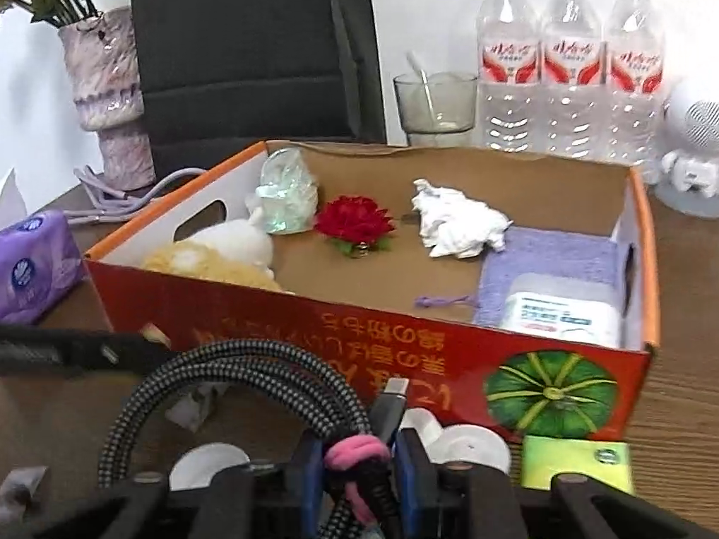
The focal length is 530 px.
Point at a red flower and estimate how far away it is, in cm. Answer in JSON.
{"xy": [356, 219], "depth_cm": 40.6}
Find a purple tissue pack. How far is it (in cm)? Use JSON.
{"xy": [12, 272], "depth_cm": 34.9}
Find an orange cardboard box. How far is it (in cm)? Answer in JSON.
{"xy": [301, 325], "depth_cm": 24.8}
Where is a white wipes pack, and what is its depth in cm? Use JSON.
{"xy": [563, 311], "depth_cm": 24.9}
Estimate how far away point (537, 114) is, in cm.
46.1
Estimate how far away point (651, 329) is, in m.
0.193
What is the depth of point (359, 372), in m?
0.251
